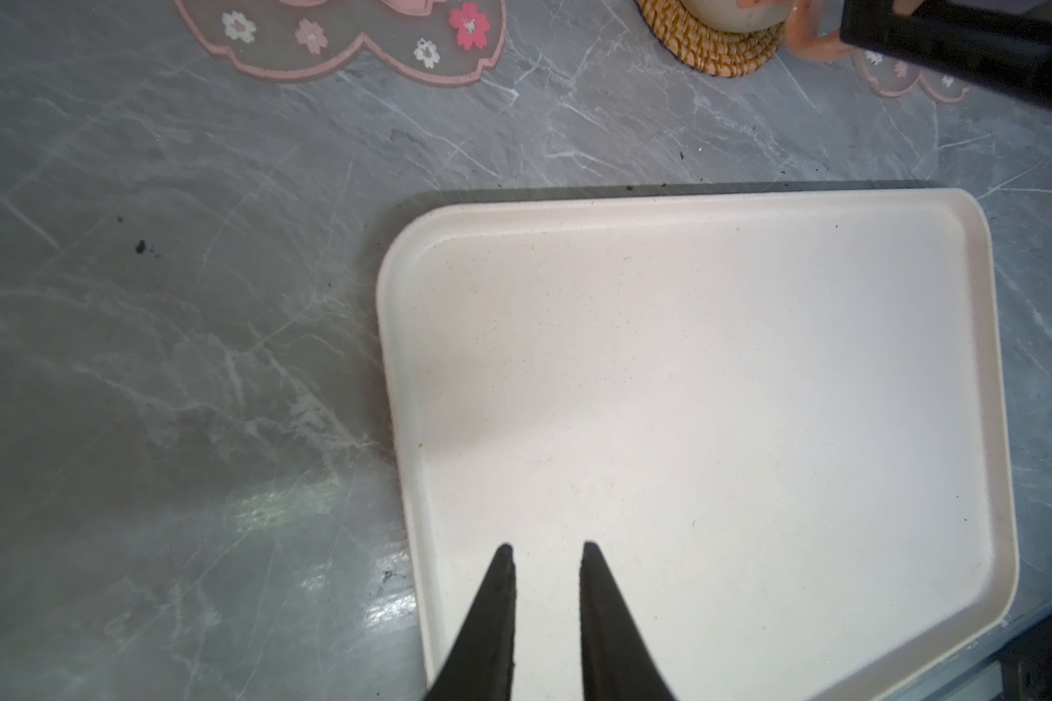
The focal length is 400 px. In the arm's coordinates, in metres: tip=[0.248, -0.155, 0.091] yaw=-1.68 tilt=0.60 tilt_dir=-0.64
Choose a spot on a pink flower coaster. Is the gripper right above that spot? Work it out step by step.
Pink flower coaster: pixel (285, 36)
Going straight down, the gripper lands at: (485, 477)
Error right in the picture ≈ -0.075 m
Error up in the picture ≈ 0.159 m
Picture right, in the arm's axes = (cos(yaw), sin(yaw)) = (cos(-1.68), sin(-1.68)) = (-0.109, -0.994)
Picture up, in the arm's axes = (-sin(yaw), cos(yaw)) = (0.994, -0.109)
Move = error right * picture right + error up * picture up = -0.075 * (-0.109, -0.994) + 0.159 * (0.994, -0.109) = (0.166, 0.057) m
Goal = tip + move = (0.248, -0.155) + (0.166, 0.057) = (0.414, -0.098) m
Length of the move = sqrt(0.166^2 + 0.057^2) = 0.176 m
Lined up (within 0.02 m)? 0.176 >= 0.02, so no
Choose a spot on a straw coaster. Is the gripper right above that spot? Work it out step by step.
Straw coaster: pixel (721, 54)
Going straight down, the gripper lands at: (485, 477)
Error right in the picture ≈ 0.122 m
Error up in the picture ≈ 0.194 m
Picture right, in the arm's axes = (cos(yaw), sin(yaw)) = (cos(-1.68), sin(-1.68)) = (-0.109, -0.994)
Picture up, in the arm's axes = (-sin(yaw), cos(yaw)) = (0.994, -0.109)
Move = error right * picture right + error up * picture up = 0.122 * (-0.109, -0.994) + 0.194 * (0.994, -0.109) = (0.180, -0.142) m
Goal = tip + move = (0.248, -0.155) + (0.180, -0.142) = (0.428, -0.297) m
Length of the move = sqrt(0.180^2 + (-0.142)^2) = 0.229 m
Lined up (within 0.02 m)? 0.229 >= 0.02, so no
